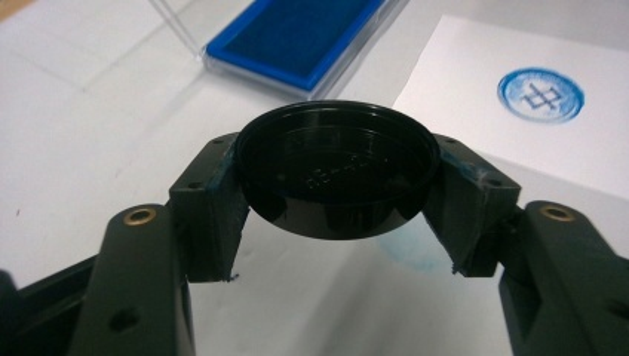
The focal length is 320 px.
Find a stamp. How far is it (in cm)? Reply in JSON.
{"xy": [540, 94], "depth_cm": 18.1}
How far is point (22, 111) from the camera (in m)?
0.222
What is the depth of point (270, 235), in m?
0.155
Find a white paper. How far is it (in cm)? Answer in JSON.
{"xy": [577, 149], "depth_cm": 16.1}
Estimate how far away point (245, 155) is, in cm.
8.8
